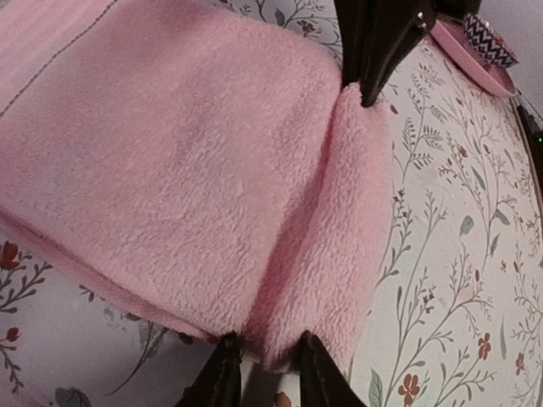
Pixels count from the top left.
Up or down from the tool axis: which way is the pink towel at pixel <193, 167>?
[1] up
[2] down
[1] up

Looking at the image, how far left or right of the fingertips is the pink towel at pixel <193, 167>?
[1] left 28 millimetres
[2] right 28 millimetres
[1] left 28 millimetres

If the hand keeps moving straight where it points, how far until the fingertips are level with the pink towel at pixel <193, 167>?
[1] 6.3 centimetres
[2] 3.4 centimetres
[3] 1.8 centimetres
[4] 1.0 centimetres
[2] 3.4 centimetres

